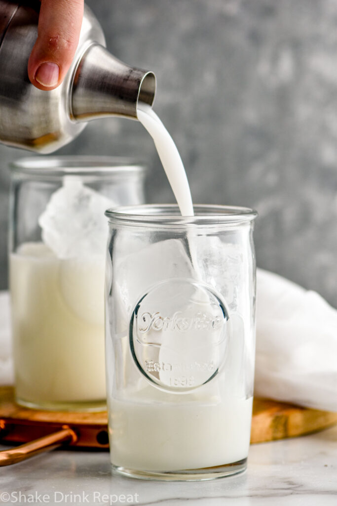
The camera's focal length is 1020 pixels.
Is the embossed glass logo at 179,334 more in the foreground than the second glass at 63,275?

yes

Estimate the distance that separates the clear drinking glass at 180,341 and the glass rim at 175,216. (Unit: centimetres) Round it. Write numbers in words.

six centimetres

The glass rim at 175,216 — depth? (Unit: centimetres) Round it. Write numbers in words.

fifty centimetres

Guess how far the spot at pixel 170,335 is from the lens. (Unit: centimetres) Round it. Write numbers in words.

fifty centimetres

If I drew a straight line from the second glass at 63,275 to the embossed glass logo at 179,334, how long would it be? (Unit: centimetres) Round it. Write numbers in words.

fourteen centimetres

Next: the spot at pixel 22,308 or the spot at pixel 80,103, which is closer to the camera?

the spot at pixel 80,103

